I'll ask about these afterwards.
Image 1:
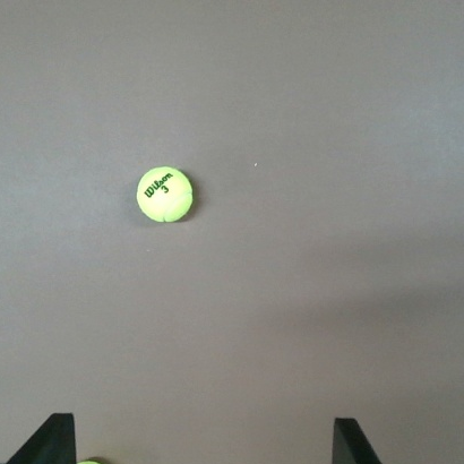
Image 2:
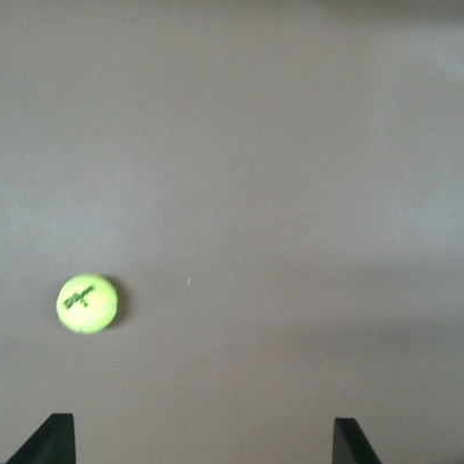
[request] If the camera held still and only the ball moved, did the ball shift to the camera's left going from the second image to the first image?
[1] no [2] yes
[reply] [1]
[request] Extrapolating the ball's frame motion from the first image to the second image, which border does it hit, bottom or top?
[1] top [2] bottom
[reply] [2]
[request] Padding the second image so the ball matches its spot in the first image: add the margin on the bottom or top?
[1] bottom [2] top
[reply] [1]
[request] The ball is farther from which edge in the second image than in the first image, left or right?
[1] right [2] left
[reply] [1]
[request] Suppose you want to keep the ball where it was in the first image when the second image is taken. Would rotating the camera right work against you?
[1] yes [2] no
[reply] [1]
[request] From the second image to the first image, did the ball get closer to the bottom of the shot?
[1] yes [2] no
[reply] [2]
